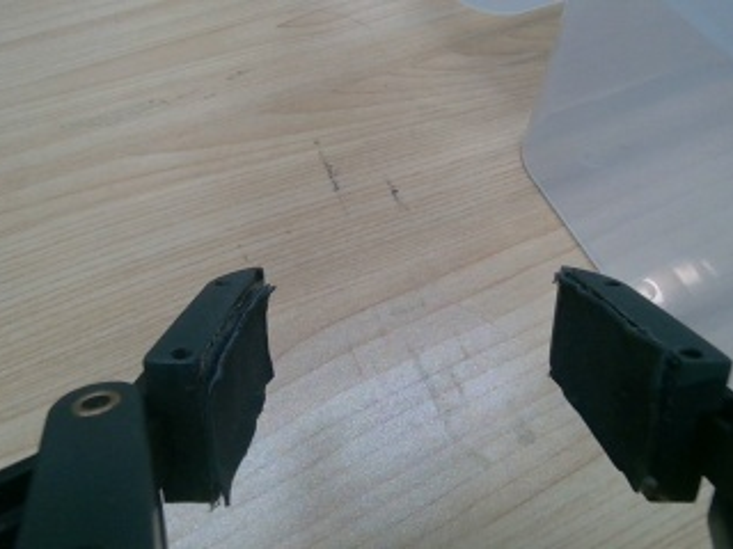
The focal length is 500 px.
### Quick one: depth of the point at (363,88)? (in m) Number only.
0.228

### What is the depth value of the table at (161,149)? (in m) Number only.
0.212

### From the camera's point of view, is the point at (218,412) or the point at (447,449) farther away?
point at (447,449)

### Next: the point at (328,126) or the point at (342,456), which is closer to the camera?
point at (342,456)

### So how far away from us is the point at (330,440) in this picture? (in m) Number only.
0.155

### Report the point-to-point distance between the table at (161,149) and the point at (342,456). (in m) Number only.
0.149

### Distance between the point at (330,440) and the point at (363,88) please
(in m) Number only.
0.156

